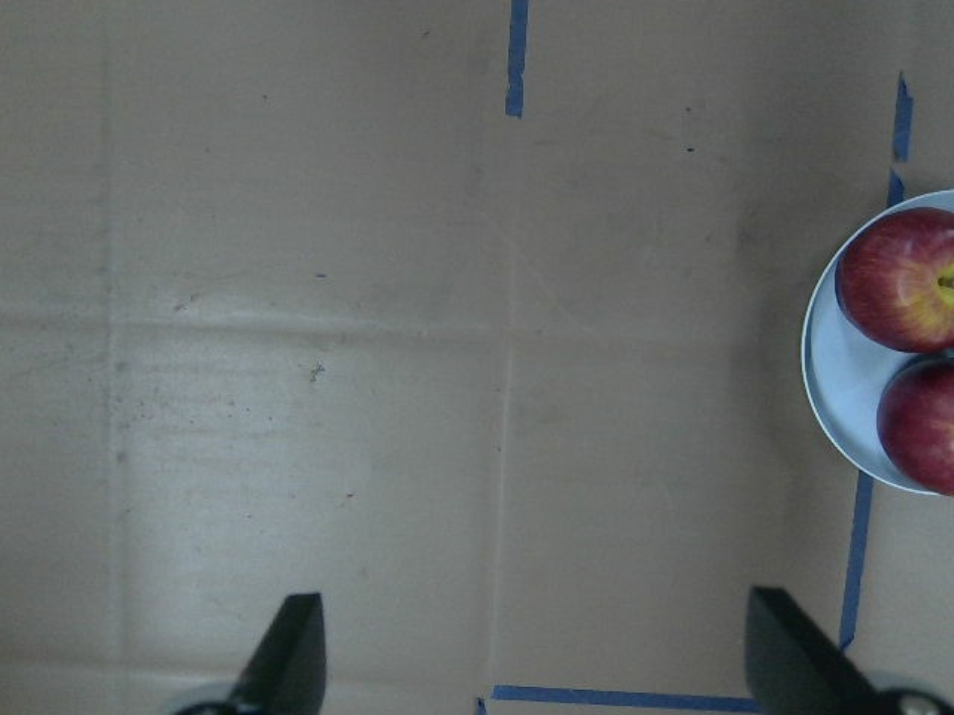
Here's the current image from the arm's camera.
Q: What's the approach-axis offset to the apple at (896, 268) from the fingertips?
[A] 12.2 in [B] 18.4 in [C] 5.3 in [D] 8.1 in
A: [D]
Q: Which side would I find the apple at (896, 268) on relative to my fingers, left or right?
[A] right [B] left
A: [A]
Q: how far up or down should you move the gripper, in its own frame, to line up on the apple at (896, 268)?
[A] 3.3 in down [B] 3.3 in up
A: [B]
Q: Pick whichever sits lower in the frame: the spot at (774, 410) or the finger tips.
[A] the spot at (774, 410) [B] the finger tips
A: [B]
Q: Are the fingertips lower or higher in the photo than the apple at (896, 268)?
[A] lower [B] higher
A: [A]
